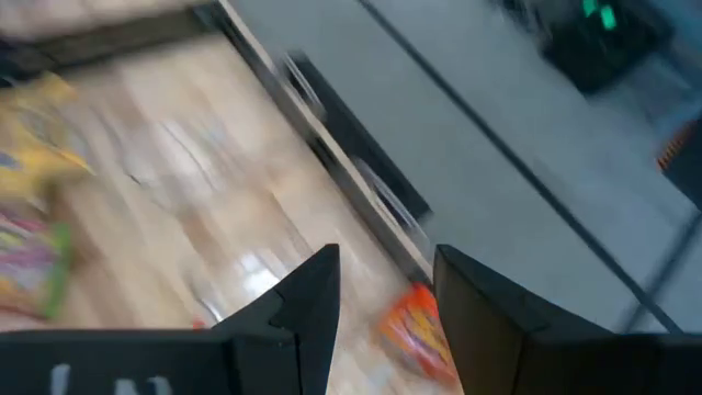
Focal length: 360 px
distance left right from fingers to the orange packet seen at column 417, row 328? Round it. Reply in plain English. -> Best guess: 7cm right.
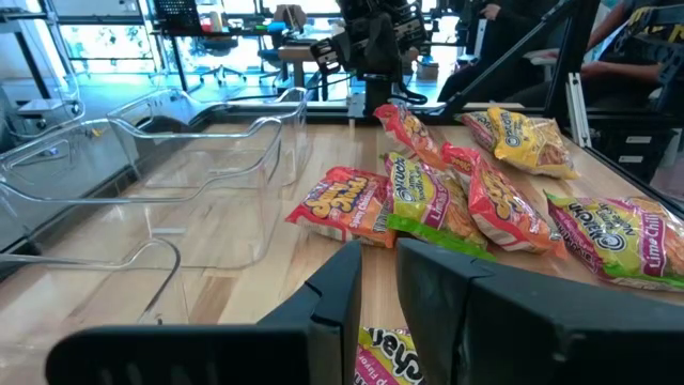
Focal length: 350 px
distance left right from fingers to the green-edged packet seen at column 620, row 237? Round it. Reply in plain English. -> Best guess: 26cm right.
